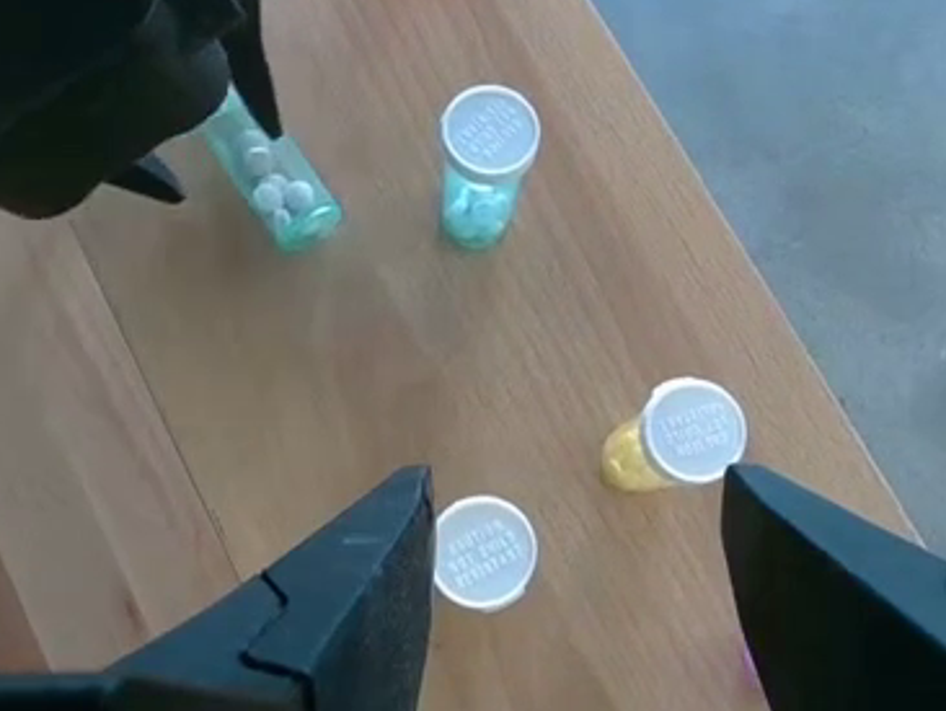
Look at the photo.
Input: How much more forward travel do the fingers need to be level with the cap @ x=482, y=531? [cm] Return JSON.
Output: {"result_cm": 7.4}
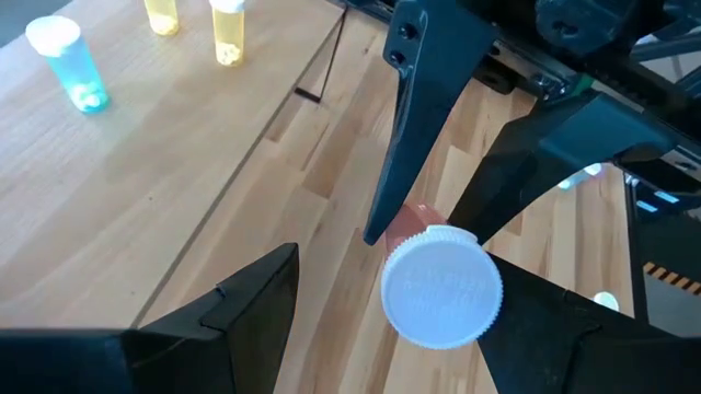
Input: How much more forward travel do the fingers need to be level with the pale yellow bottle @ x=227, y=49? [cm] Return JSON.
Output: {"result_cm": 22.2}
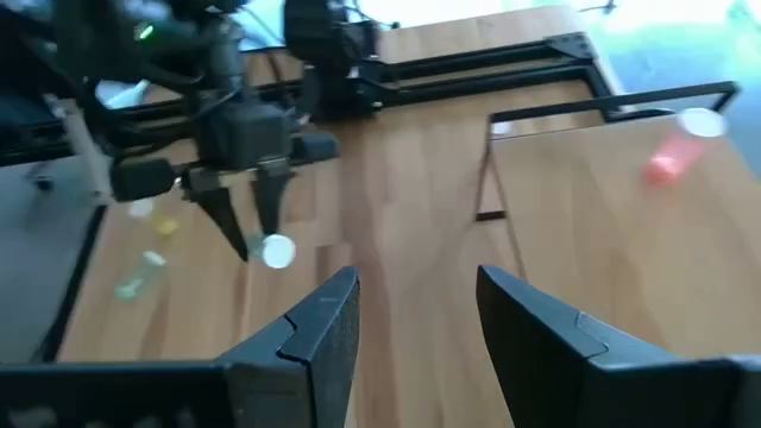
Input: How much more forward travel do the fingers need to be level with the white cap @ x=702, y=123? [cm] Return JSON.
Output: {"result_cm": 17.6}
